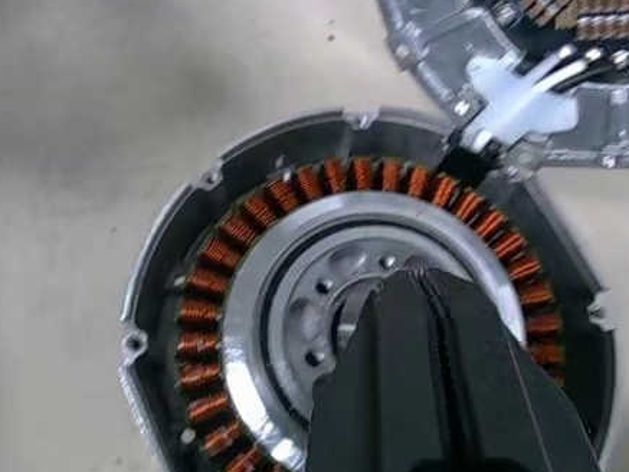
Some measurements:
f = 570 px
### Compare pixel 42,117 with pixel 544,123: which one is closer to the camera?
Pixel 544,123.

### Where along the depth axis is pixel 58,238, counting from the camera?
Looks like 13.7 cm.

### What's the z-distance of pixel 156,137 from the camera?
Approximately 14.8 cm.

